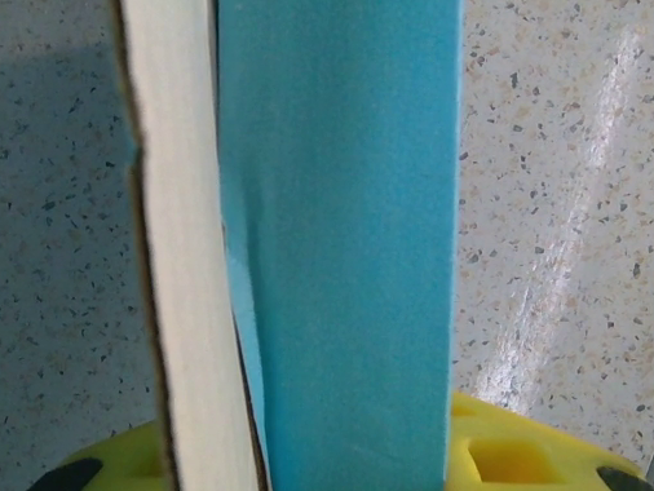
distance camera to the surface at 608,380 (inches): 7.5
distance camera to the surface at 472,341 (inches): 7.6
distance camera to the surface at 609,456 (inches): 2.6
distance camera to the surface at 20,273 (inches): 7.9
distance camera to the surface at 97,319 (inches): 7.9
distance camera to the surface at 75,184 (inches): 7.7
